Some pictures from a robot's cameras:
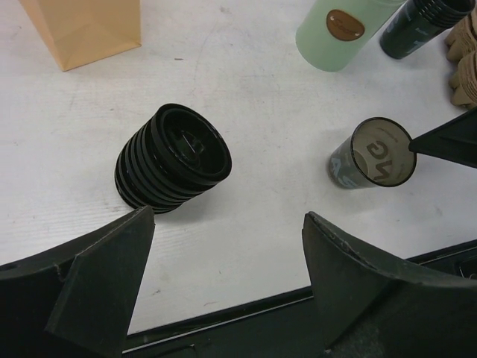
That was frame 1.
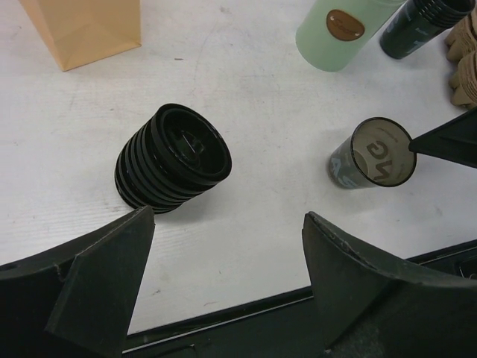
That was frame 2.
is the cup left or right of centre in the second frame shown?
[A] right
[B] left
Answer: A
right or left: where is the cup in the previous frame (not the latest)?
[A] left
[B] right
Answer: B
